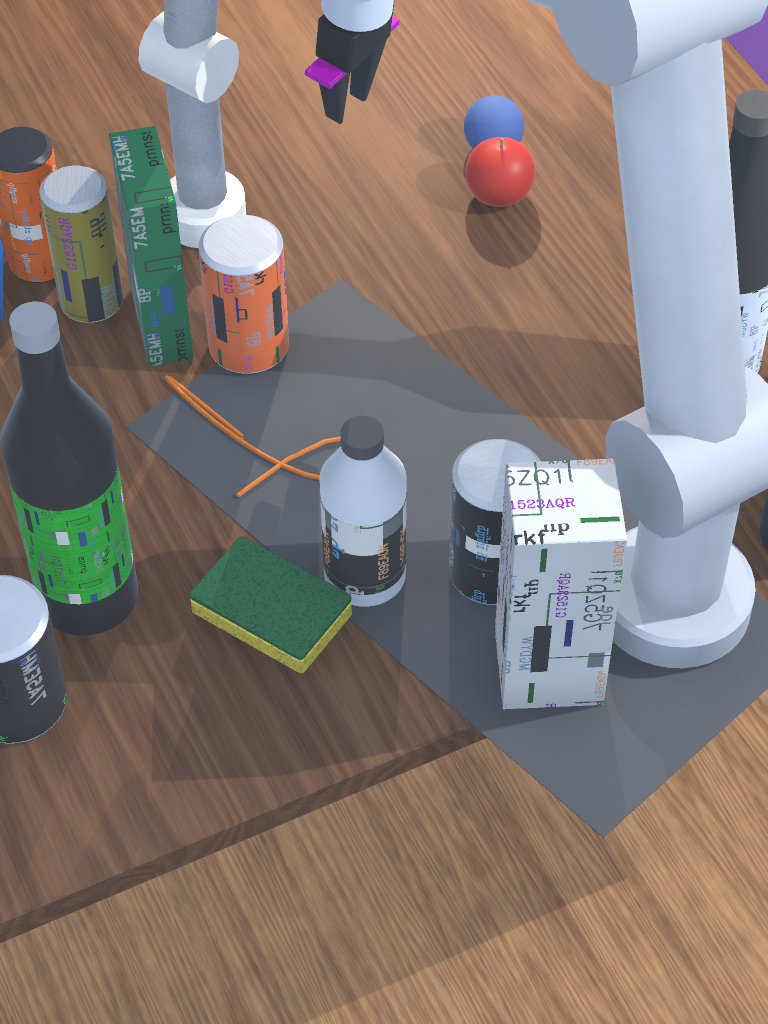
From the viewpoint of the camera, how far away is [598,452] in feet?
5.44

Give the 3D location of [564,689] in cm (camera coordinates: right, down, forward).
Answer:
(12.8, 12.6, 149.4)

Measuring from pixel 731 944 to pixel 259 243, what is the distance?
0.97 meters

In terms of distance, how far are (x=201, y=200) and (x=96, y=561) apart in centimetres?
41.3

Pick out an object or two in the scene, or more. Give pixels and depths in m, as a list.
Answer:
- can [244,293]: 1.632 m
- box [152,244]: 1.611 m

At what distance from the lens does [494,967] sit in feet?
7.09

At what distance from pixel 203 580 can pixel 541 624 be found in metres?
0.27

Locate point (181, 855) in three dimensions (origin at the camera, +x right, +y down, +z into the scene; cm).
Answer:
(-14.0, 23.8, 145.4)

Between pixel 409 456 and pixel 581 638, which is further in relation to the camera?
pixel 409 456

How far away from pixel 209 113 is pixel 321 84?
0.13 m

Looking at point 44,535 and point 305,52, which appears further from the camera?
point 305,52

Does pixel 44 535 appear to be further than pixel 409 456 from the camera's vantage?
No

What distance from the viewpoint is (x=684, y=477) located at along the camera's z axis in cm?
136.8

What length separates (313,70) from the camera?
161.3cm

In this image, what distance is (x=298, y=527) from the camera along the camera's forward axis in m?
1.61

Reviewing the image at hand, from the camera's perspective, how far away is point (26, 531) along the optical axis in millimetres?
1473

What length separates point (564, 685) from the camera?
4.887ft

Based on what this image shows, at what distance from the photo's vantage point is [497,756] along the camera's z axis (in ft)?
7.60
